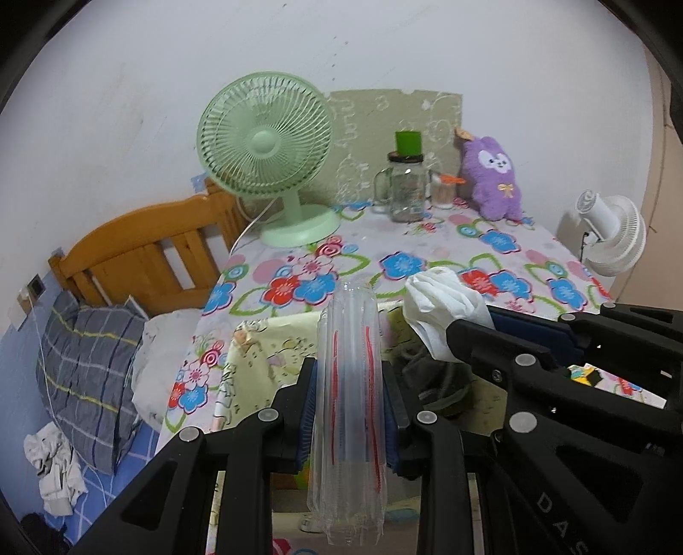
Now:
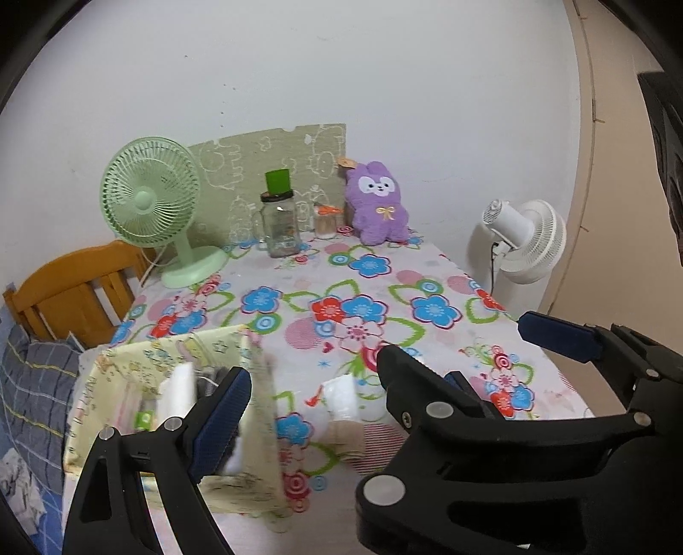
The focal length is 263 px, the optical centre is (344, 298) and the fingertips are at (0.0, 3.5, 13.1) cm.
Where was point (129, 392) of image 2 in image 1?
[274, 378]
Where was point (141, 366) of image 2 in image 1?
[305, 344]
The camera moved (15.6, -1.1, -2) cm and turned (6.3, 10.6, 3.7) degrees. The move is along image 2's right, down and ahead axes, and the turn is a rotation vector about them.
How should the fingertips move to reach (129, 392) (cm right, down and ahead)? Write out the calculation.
Same point in image 1: (274, 378)
Lens distortion: too large to triangulate
Depth: about 21.0 cm
Right of the camera: about -24.3 cm
Down from the camera: about 10.7 cm
From the fingertips = (right, down, depth) - fingertips = (-24.3, 10.7, 21.0) - (0.0, 3.5, 13.1) = (-24.3, 7.2, 7.9) cm
Would the fingertips close on that exact spot? no
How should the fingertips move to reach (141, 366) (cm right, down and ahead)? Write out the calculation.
Same point in image 1: (305, 344)
Lens distortion: too large to triangulate
Depth: about 21.8 cm
Right of the camera: about -22.3 cm
Down from the camera: about 7.5 cm
From the fingertips = (right, down, depth) - fingertips = (-22.3, 7.5, 21.8) - (0.0, 3.5, 13.1) = (-22.3, 4.0, 8.7) cm
Would the fingertips close on that exact spot? no
